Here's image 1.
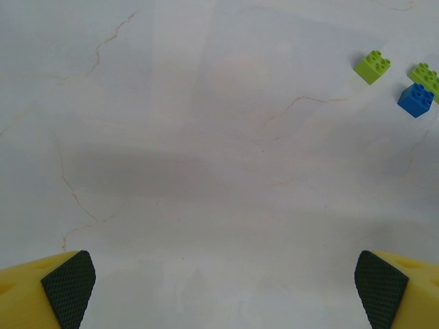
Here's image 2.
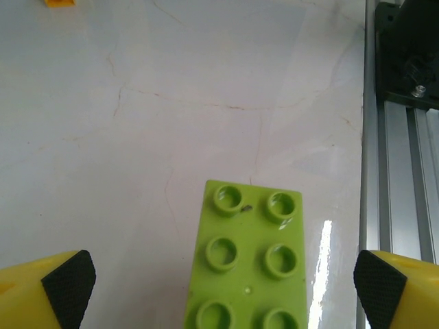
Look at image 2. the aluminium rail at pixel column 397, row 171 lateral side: right
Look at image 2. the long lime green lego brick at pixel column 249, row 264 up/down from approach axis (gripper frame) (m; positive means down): -0.015
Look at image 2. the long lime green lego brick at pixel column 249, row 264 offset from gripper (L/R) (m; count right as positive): +0.007
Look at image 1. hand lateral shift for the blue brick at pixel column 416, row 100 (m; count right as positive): +0.247
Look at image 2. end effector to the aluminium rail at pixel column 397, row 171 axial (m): 0.136
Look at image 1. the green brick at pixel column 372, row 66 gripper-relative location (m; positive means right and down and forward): +0.191, -0.036, +0.295
